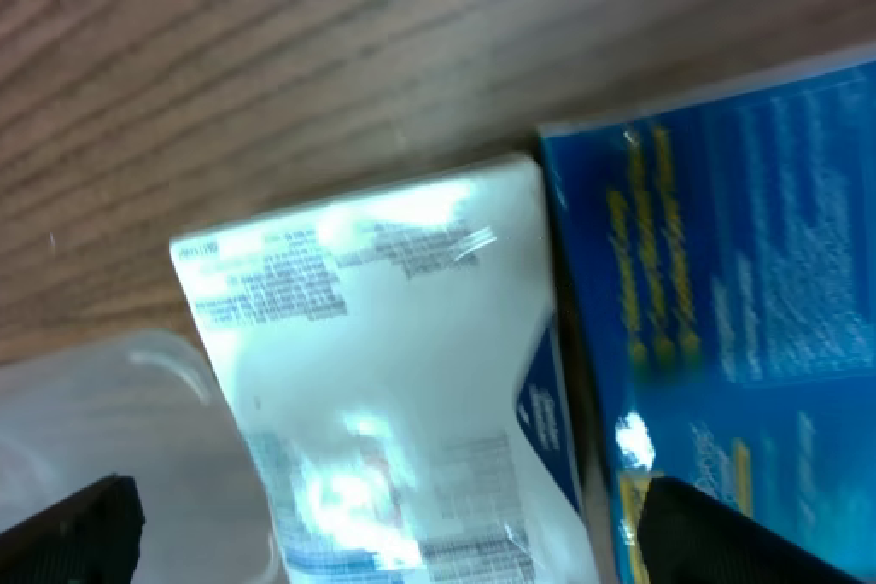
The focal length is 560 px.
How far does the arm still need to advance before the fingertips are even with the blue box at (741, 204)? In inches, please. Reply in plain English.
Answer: Measured along the approach axis, the fingertips are short of the blue box at (741, 204) by 1.2 inches.
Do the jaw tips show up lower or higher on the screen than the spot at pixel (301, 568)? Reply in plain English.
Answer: The jaw tips are higher in the picture.
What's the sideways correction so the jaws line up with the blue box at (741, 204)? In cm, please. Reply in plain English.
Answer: To line the gripper up with the blue box at (741, 204), it needs to move 6.8 centimetres right.
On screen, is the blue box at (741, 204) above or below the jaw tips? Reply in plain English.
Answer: In the photo, the blue box at (741, 204) is above the jaw tips.
